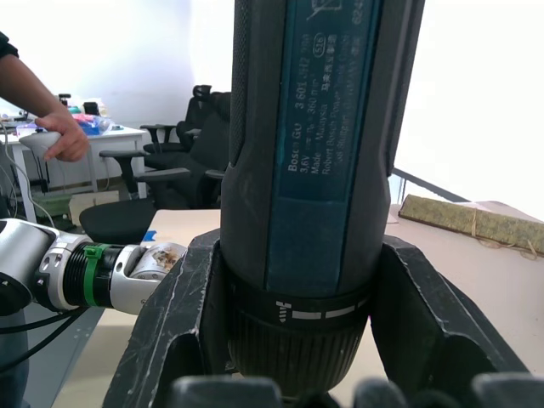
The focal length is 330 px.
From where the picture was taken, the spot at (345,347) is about 8 cm away.
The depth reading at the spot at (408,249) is 8 cm.
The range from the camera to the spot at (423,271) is 7 cm.
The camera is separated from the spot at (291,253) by 7 cm.
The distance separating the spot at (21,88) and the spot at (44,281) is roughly 55 cm.
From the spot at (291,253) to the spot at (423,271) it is 3 cm.
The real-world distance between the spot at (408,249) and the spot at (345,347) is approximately 3 cm.
